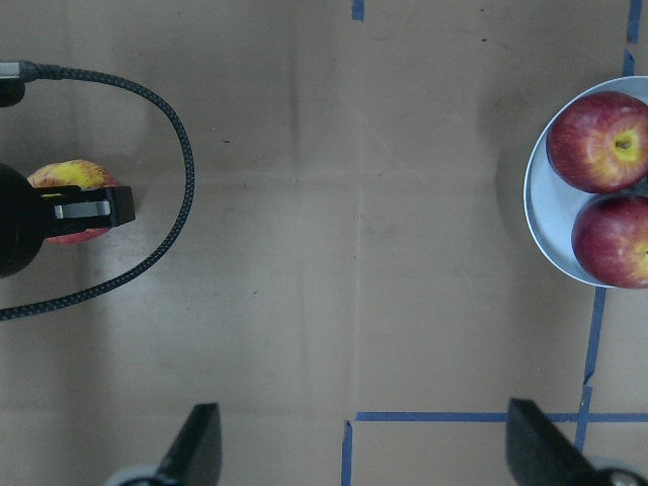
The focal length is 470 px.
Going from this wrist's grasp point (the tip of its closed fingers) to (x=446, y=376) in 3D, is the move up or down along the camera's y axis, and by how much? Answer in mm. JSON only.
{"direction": "down", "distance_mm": 73}

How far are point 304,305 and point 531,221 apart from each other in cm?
21.8

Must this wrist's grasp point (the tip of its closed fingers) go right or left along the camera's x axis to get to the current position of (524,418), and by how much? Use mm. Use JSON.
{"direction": "right", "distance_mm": 44}

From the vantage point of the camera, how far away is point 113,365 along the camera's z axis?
0.46 metres

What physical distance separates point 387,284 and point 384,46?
0.21 metres

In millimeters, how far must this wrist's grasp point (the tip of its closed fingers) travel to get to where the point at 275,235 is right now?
286

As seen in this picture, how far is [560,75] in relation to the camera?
0.40 m

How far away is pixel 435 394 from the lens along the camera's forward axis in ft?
1.51

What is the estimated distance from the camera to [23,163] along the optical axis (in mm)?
421

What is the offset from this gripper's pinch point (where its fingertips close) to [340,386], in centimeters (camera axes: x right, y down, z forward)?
(0.0, 8.4, 30.1)

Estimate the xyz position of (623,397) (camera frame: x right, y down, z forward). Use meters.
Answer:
(0.291, 0.156, 0.462)

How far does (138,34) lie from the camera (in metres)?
0.40

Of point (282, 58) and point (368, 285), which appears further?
point (368, 285)

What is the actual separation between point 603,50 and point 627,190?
0.12 metres

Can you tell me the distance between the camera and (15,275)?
0.44 metres

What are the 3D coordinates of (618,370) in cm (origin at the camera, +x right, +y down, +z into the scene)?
(28.2, 12.8, 45.6)

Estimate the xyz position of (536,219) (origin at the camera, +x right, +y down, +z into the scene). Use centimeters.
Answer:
(18.3, -1.8, 41.7)

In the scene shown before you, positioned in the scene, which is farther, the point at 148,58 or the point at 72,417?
the point at 72,417

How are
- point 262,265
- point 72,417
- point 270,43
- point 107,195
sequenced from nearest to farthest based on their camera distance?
point 107,195, point 270,43, point 262,265, point 72,417

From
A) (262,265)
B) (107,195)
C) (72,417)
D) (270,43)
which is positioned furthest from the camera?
(72,417)

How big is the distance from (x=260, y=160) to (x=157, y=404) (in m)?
0.26

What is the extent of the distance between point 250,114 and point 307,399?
0.28 m

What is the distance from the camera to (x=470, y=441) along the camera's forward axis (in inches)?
18.57

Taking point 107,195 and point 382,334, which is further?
point 382,334

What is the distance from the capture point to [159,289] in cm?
44.3

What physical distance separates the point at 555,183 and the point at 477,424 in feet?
0.81

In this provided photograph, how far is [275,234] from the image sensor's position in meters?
0.43
